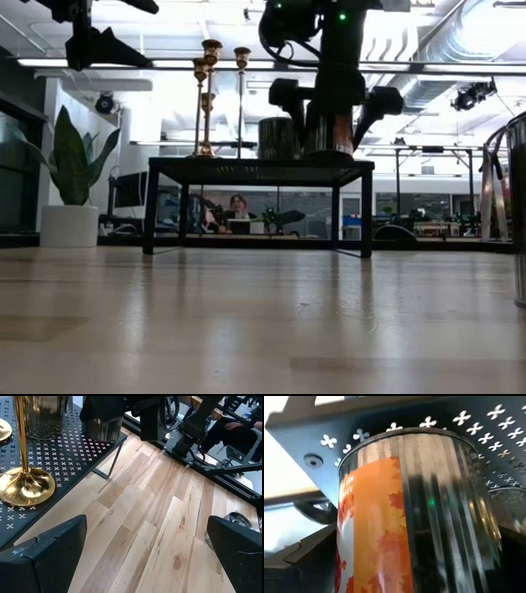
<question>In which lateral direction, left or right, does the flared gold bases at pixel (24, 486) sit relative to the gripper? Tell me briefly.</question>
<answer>Left!</answer>
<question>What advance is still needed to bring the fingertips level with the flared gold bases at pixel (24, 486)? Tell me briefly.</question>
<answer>Roughly 106 millimetres.</answer>
